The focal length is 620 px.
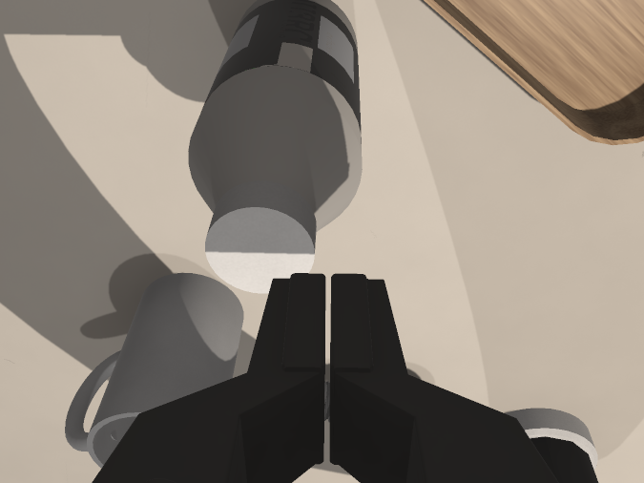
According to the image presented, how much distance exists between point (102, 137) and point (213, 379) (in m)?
0.138

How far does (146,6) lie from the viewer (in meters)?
0.279

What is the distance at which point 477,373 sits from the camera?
0.420 m

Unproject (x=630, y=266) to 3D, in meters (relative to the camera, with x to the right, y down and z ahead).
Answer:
(0.179, 0.015, 0.360)

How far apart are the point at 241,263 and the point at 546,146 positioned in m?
0.205

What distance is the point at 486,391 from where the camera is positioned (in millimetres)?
431

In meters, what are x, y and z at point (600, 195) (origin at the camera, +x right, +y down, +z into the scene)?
(0.149, -0.025, 0.331)

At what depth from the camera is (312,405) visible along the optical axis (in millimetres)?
96

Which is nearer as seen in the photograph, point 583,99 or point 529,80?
point 529,80

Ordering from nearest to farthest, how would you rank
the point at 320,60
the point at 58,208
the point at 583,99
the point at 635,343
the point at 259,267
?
the point at 259,267 → the point at 320,60 → the point at 583,99 → the point at 58,208 → the point at 635,343

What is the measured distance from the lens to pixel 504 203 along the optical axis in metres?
0.337

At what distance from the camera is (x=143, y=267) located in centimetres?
37.2

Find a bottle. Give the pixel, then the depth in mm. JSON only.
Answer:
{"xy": [279, 137], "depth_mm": 181}

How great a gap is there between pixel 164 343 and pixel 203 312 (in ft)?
0.105

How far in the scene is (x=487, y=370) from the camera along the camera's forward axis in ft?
1.370

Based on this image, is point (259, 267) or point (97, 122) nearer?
point (259, 267)

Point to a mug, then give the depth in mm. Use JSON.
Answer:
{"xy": [159, 358], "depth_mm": 319}

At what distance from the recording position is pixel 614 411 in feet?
1.441

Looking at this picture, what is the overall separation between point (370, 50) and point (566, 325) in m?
0.218
